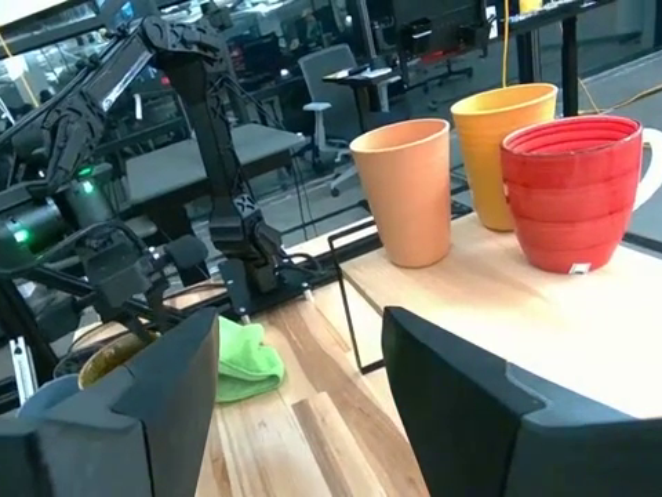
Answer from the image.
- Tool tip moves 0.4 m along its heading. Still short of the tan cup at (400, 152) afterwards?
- Nope
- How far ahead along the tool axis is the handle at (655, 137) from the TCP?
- Still 25.8 cm.
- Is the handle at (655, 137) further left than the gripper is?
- Nope
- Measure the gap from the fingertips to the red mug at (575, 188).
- 30.7 cm.
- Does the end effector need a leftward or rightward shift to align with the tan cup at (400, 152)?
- My answer: right.
